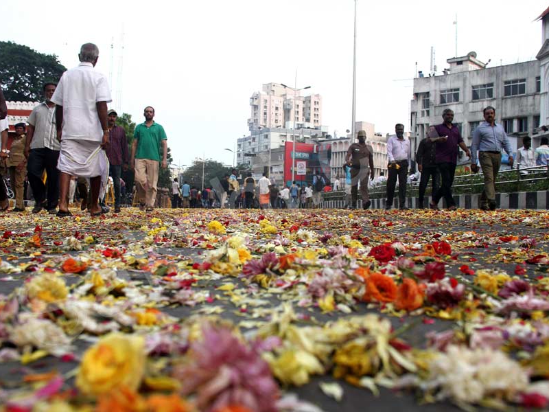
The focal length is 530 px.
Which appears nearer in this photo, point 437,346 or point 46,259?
point 437,346

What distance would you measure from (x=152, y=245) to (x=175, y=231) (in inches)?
50.0

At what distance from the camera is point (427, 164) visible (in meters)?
12.1

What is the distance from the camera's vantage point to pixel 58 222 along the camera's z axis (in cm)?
667

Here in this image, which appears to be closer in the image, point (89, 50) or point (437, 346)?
point (437, 346)

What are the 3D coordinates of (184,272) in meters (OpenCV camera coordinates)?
(-0.50, 0.37, 2.95)

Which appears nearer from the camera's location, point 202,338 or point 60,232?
point 202,338

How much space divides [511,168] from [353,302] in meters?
13.9

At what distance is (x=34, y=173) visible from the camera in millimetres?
8852

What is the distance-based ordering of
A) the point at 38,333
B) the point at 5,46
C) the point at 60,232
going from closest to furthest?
1. the point at 38,333
2. the point at 60,232
3. the point at 5,46

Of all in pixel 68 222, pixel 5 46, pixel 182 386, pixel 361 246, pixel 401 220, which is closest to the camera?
pixel 182 386

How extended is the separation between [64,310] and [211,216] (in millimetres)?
8170

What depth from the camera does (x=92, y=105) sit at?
23.6ft

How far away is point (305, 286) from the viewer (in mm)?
2557

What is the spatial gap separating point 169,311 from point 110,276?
43 centimetres

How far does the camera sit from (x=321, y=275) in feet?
8.25

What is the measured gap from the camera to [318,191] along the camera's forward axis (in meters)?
32.4

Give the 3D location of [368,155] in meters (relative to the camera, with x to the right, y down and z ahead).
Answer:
(2.56, -1.37, 14.56)

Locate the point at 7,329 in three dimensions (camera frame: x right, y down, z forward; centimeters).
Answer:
(-79, 37, 156)

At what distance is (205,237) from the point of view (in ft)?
16.0

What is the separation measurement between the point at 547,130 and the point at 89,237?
33891 mm

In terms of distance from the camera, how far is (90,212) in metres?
8.49

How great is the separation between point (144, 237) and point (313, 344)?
12.6 feet
